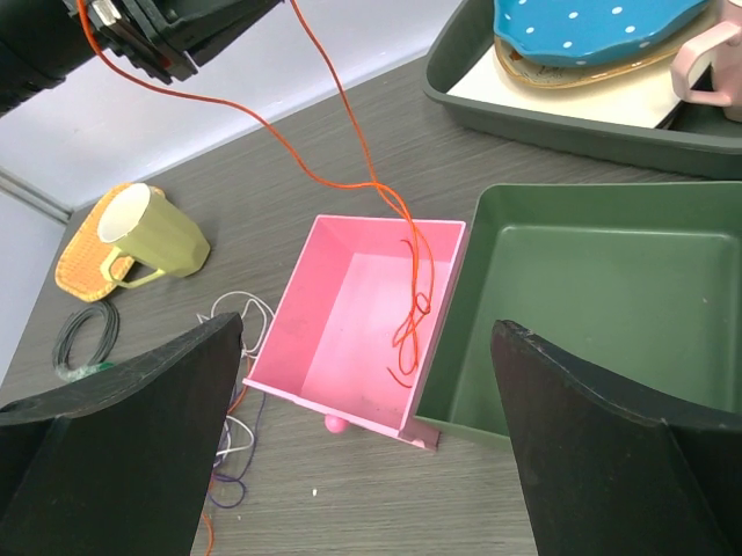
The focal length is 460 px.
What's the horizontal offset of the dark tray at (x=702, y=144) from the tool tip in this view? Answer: 223 mm to the right
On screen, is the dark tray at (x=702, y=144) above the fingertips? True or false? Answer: true
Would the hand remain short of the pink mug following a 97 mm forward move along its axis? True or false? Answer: true
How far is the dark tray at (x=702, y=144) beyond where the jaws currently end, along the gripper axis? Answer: 181 mm
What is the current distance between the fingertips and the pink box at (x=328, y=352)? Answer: 294 mm
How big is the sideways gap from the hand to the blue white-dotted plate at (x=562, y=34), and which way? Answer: 173 mm to the right
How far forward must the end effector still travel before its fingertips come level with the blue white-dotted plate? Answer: 348 mm
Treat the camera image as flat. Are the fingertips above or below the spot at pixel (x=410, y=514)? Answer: above
